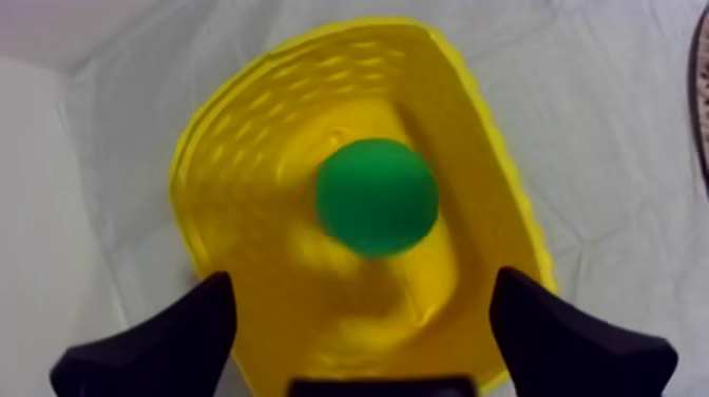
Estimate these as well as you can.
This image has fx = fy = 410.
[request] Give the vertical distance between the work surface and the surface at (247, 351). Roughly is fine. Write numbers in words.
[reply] eleven centimetres
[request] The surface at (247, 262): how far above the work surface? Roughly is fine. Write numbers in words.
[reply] seven centimetres
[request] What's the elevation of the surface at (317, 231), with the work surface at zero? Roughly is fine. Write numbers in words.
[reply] zero centimetres
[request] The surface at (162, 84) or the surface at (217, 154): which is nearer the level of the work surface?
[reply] the surface at (162, 84)
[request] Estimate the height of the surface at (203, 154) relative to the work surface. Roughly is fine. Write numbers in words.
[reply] nine centimetres
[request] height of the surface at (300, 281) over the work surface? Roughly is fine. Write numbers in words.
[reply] two centimetres
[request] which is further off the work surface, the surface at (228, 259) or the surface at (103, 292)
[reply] the surface at (228, 259)
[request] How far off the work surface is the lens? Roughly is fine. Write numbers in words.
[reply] thirty-two centimetres
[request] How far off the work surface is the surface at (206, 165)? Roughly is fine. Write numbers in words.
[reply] nine centimetres
